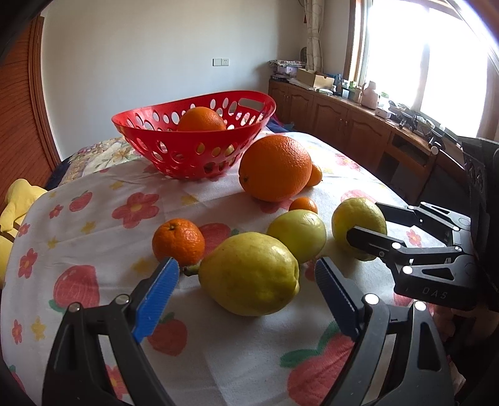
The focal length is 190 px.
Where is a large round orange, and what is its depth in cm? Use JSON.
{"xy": [276, 165], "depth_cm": 19.2}
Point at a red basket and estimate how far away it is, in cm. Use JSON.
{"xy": [186, 154], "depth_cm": 19.8}
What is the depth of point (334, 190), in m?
0.27
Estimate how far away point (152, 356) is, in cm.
9.6
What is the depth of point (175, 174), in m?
0.25
